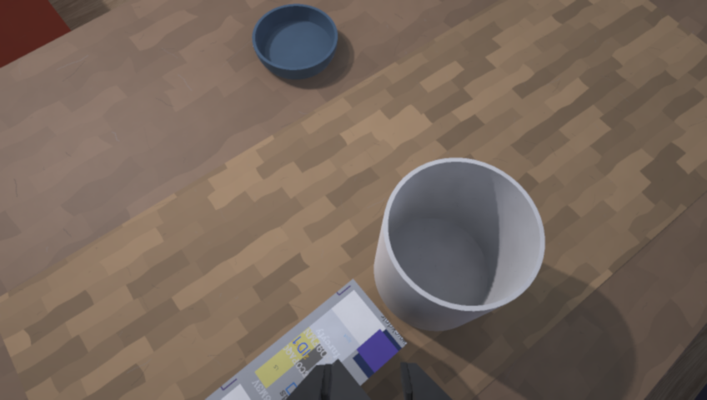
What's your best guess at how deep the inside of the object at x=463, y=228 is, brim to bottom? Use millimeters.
94mm.

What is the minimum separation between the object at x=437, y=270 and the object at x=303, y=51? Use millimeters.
160mm.

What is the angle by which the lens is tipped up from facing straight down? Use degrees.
23°.

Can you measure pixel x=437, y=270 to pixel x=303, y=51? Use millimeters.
238mm.

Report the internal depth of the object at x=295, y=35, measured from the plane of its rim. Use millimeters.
15mm.

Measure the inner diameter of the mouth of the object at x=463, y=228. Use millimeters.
86mm.

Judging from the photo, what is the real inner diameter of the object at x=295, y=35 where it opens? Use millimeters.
73mm.

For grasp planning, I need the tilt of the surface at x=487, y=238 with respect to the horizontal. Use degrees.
89°.

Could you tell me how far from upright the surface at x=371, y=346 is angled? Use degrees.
90°.

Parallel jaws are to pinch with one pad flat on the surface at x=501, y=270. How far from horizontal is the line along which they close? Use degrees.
1°.

